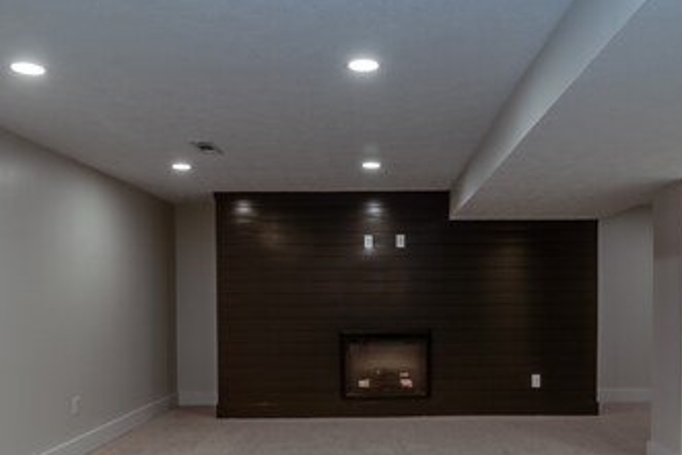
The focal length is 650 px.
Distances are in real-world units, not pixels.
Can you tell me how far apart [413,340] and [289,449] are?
194 centimetres

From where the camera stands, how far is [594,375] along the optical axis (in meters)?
6.29

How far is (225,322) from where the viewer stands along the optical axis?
6.56m

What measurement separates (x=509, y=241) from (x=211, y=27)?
4.59m

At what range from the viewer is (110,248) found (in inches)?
228

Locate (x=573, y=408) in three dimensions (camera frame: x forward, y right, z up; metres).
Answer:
(6.28, 2.37, -1.84)

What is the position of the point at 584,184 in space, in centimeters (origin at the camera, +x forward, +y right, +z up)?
(439, 167, 29)

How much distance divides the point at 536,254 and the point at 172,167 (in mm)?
3604

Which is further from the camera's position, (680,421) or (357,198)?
(357,198)

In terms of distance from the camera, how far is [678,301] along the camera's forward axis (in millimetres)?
4241

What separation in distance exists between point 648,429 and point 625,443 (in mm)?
683

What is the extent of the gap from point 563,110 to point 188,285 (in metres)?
5.63

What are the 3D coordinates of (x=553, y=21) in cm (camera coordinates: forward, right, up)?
(247, 80, 76)

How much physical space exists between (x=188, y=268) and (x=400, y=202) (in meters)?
2.62

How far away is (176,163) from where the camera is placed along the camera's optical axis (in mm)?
5240

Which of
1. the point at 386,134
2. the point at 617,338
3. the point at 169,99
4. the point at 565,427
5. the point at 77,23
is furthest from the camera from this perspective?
the point at 617,338

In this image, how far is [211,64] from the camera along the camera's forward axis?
3.02 meters

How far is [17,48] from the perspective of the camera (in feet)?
9.42

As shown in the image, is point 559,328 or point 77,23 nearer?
point 77,23

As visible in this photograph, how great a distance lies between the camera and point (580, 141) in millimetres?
3176

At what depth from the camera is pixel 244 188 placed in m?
6.38

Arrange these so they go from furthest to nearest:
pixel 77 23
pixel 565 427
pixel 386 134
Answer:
pixel 565 427
pixel 386 134
pixel 77 23
